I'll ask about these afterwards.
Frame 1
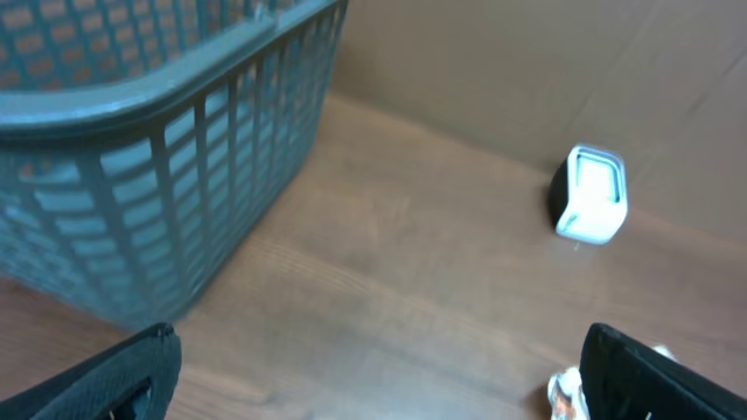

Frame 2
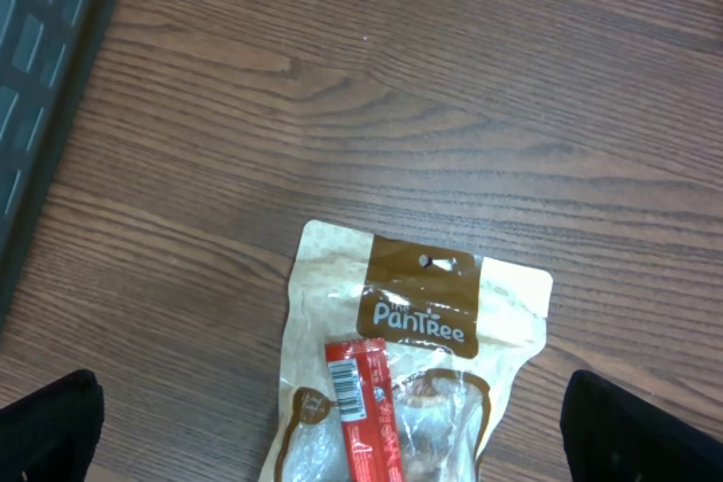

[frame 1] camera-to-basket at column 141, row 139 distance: 19.2 cm.
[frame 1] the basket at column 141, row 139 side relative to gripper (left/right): Left.
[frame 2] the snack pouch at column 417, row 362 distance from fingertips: 16.1 cm.
